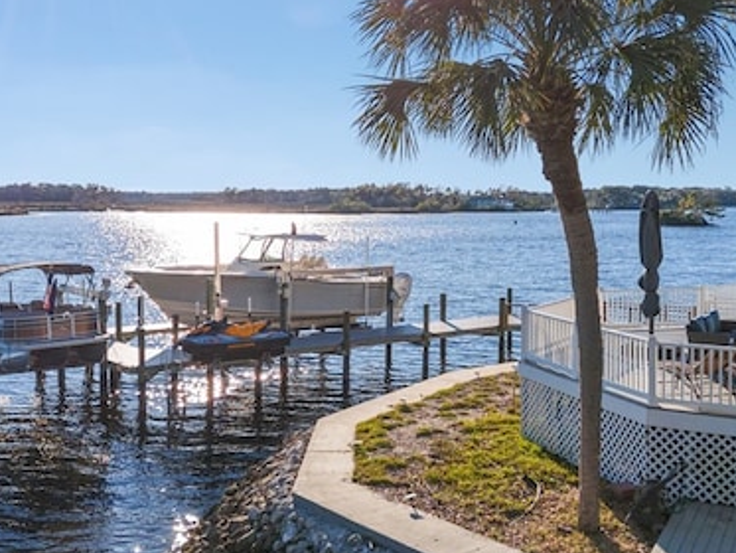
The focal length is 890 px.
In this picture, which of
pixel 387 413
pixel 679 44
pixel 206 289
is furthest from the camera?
pixel 206 289

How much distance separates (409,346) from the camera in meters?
33.1

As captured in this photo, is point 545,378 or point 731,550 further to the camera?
point 545,378

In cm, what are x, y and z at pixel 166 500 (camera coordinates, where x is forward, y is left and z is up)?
(1560, 348, -388)

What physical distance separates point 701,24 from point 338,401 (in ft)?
55.7

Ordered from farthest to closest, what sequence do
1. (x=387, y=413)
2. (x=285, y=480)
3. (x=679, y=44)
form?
1. (x=387, y=413)
2. (x=285, y=480)
3. (x=679, y=44)

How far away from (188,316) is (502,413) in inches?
607

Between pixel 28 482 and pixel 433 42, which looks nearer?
pixel 433 42

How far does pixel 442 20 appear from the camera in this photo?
28.6 feet

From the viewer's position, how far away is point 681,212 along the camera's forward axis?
11.7 metres

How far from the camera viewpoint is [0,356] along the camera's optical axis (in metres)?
20.8

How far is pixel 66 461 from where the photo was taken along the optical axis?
1821 centimetres

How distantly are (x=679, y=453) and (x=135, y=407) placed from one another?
15.6m

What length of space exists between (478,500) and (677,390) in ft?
9.36

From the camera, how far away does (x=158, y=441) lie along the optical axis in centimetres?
1968

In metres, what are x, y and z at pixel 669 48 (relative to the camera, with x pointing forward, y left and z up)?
(8.10, -2.80, 2.12)

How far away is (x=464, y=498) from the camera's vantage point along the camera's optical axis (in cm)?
1053

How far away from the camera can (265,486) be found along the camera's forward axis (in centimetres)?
1248

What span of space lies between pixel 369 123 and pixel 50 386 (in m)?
19.5

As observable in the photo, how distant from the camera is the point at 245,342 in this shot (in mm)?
20904

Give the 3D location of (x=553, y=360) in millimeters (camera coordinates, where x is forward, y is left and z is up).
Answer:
(12530, -2634, -1185)

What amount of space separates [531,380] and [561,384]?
743 mm

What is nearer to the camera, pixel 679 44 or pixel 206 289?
pixel 679 44
